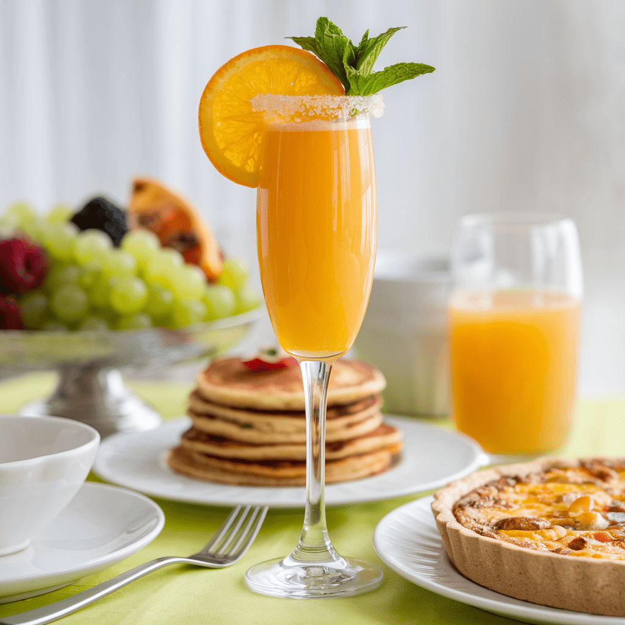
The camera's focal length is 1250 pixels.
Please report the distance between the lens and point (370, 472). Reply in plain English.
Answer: From the look of it, point (370, 472) is 0.694 m from the camera.
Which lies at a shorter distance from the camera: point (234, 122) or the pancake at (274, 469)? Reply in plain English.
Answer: Checking point (234, 122) against the pancake at (274, 469), the one with less depth is point (234, 122).
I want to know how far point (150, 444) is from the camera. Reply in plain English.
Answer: Along the camera's viewing axis, point (150, 444) is 0.757 m out.
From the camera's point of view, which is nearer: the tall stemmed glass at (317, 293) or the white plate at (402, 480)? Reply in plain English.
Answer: Of the tall stemmed glass at (317, 293) and the white plate at (402, 480), the shallower in depth is the tall stemmed glass.
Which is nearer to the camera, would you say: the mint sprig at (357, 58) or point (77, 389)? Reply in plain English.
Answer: The mint sprig at (357, 58) and point (77, 389) differ in depth, and the closer of them is the mint sprig at (357, 58).
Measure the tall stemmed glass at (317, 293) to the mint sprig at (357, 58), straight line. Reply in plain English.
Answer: The distance of the tall stemmed glass at (317, 293) from the mint sprig at (357, 58) is about 0.108 m.
